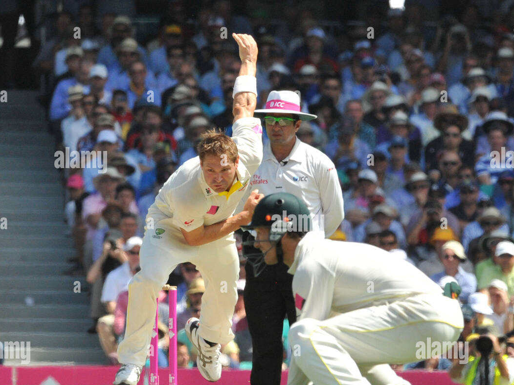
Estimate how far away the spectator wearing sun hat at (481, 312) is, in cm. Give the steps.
Endpoints: (475, 292), (487, 327)
True span: about 34.1 cm
Span in the image = sqrt((487 - 475)^2 + (327 - 292)^2) = 37 px
Focal length: about 1150 px
Depth = focal length * true span / span in the image = 1150 * 34.1 / 37 = 1059.9 cm
